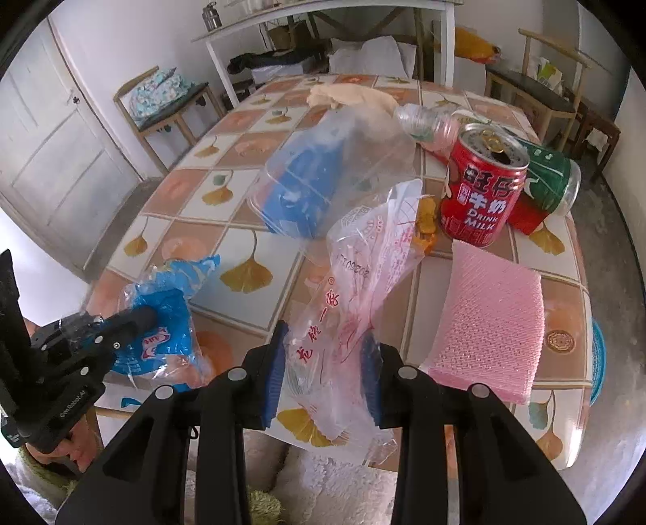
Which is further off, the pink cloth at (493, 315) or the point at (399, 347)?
The point at (399, 347)
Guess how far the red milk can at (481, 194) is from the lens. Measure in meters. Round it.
0.14 m
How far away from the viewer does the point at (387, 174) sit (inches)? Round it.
10 in
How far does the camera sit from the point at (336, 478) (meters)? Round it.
0.14 m
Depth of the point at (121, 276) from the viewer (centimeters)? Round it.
25 cm
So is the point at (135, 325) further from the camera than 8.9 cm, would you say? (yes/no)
Yes
